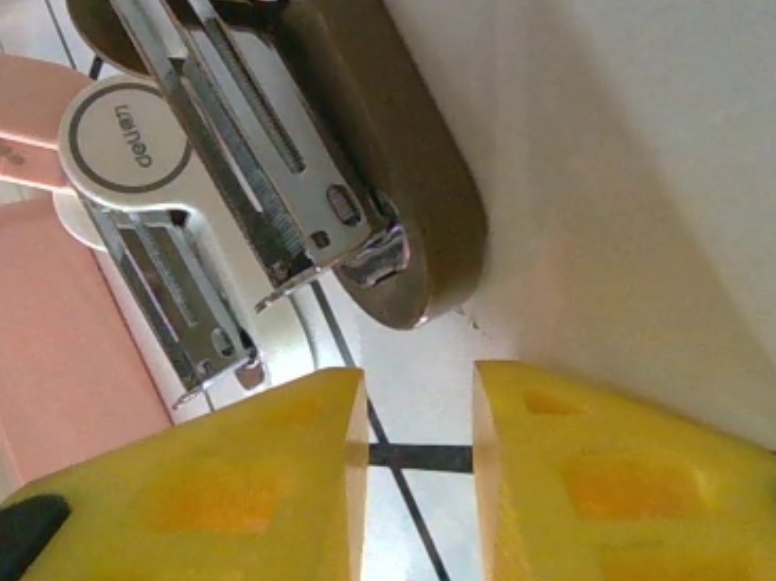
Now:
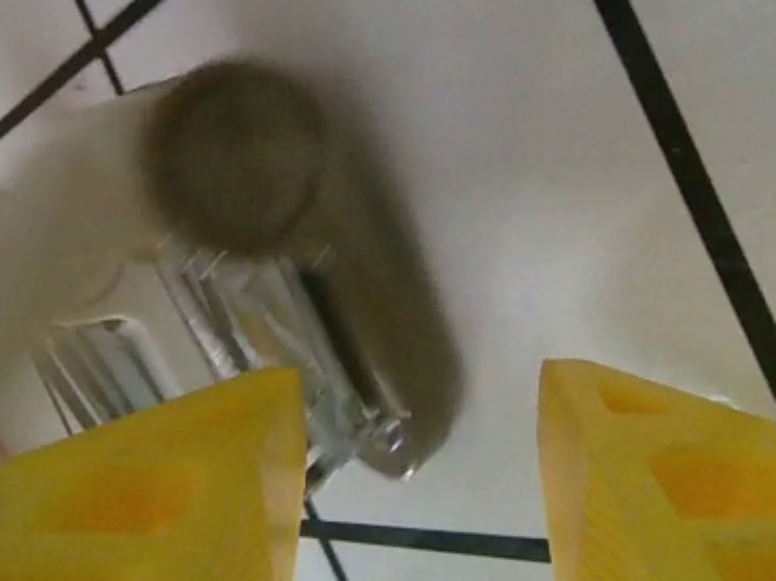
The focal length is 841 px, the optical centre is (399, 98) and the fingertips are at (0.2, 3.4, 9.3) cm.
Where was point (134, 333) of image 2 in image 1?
[198, 227]
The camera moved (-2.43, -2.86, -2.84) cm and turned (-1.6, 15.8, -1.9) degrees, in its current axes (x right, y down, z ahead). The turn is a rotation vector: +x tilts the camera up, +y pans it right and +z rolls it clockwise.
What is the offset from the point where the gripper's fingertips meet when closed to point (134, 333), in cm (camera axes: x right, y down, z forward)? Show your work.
Same point in image 1: (198, 227)
Lens distortion: small
With the camera's turn undone = (198, 227) rotated by (1.6, -15.8, 1.9) degrees = (-75, 205)
Shift in x = -75 − 134 = -209 px
Pixels from centre = -75 − 399 = -474 px
Depth = (focal length × move right − pixels from centre × move ahead) ÷ shift = (841 × (-2.43) − (-474) × (-2.84)) ÷ (-209) = (-2043.63 − 1346.16) ÷ (-209) = -3389.79 ÷ (-209) = 16.2 cm
Right of the camera = (x − centre x) × depth ÷ focal length = (134 − 399) × 16.2 ÷ 841 = -5.1 cm
Down from the camera = (y − centre y) × depth ÷ focal length = (333 − 98) × 16.2 ÷ 841 = 4.5 cm
From the fingertips = (right, down, depth) − fingertips = (-5.1, 4.5, 16.2) − (0.2, 3.4, 9.3) = (-5.3, 1.1, 6.9) cm
If I closed now, would that point be between the fingertips? no
